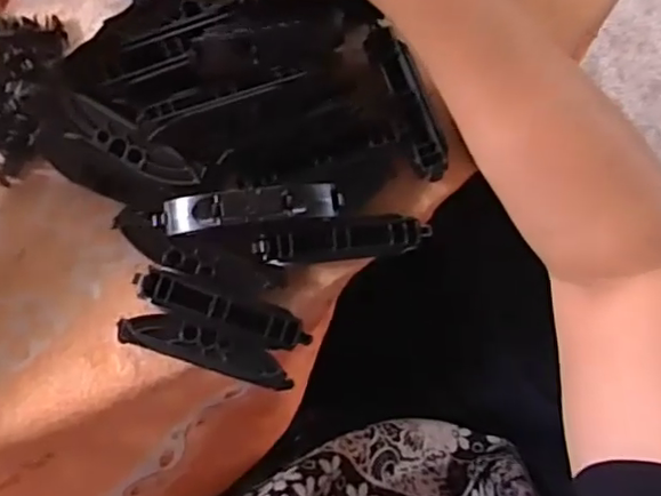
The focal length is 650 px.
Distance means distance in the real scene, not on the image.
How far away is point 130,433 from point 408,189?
0.627 feet

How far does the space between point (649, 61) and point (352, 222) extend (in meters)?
0.967

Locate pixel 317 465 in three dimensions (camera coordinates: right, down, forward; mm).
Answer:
(-7, 118, 351)

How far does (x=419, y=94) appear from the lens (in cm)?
31.5

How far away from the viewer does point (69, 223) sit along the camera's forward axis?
0.982ft

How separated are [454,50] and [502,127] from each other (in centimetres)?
4.2

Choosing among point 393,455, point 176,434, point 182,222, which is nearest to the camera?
point 182,222

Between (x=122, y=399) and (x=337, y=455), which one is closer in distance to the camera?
(x=122, y=399)

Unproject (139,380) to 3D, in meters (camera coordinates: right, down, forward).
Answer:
(-0.088, 0.061, 0.297)

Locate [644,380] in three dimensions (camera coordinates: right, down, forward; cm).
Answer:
(14.8, 6.2, 30.9)

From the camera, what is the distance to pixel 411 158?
0.315 meters

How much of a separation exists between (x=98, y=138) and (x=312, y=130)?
9.5 centimetres

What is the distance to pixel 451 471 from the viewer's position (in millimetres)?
432

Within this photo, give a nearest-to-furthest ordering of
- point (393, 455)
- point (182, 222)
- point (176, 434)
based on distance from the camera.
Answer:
point (182, 222) → point (176, 434) → point (393, 455)

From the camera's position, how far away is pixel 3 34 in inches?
11.52

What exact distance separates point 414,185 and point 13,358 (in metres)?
0.204

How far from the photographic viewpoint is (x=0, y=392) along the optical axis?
284 millimetres

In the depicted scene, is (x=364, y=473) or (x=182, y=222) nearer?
(x=182, y=222)

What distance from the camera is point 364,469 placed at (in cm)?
38.8

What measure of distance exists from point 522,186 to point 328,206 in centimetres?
10.1

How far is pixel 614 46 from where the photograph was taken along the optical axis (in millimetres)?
1084

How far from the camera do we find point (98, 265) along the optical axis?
0.987 feet

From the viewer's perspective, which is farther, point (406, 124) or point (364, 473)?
point (364, 473)
